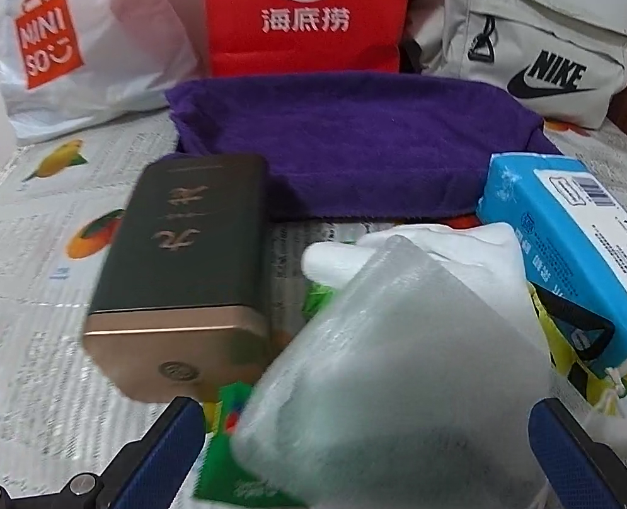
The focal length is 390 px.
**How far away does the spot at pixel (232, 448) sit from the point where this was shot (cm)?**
11.1 centimeters.

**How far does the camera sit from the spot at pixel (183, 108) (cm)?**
32.7 centimeters.

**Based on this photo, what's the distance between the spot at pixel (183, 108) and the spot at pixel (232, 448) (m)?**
0.306 meters.

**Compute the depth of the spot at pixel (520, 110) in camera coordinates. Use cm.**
34.3 centimeters.

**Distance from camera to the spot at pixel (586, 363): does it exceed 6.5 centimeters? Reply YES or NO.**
YES.

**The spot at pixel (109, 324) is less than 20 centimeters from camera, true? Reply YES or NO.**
YES.

